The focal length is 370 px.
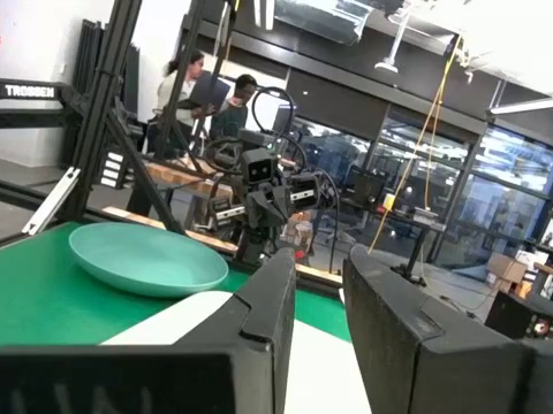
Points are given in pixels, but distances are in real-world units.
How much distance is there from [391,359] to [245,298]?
0.030 m

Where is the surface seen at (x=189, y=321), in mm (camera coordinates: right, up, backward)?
(-112, -149, -492)

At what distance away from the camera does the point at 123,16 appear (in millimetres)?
725

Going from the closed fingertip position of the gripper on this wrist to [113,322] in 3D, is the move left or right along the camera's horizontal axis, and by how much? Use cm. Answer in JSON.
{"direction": "left", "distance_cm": 21.9}

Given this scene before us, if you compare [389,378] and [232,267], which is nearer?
[389,378]

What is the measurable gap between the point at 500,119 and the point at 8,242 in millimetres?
5210

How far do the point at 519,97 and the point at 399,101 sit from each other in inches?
58.05

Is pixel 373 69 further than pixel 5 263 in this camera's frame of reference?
Yes

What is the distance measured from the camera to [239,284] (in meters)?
0.710

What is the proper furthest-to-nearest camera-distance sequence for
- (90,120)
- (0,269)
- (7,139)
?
(7,139) → (90,120) → (0,269)

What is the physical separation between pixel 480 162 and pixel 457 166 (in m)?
0.291

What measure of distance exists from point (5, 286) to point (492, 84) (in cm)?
528.4

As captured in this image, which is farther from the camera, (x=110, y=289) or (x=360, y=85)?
(x=360, y=85)

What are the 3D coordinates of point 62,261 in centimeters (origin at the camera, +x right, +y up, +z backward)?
(-32.8, -8.4, -58.8)

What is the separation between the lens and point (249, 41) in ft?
15.123

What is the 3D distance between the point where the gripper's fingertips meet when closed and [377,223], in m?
4.565

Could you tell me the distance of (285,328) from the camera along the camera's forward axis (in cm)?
7.7

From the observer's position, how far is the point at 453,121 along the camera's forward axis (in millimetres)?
4597

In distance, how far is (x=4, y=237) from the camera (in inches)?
24.26

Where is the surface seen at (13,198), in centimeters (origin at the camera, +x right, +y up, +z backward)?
(-51.1, 1.7, -74.4)

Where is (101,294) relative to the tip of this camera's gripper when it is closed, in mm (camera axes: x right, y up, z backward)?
(-255, -104, -418)

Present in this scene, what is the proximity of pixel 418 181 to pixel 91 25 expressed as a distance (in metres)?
4.011

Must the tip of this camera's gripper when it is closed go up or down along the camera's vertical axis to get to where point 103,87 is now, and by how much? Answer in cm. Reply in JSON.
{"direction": "up", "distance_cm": 25.1}

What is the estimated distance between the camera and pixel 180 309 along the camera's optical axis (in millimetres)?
508

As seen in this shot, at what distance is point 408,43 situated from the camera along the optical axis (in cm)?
451.0

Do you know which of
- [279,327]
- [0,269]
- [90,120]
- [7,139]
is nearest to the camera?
[279,327]

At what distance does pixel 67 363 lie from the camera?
0.115 ft
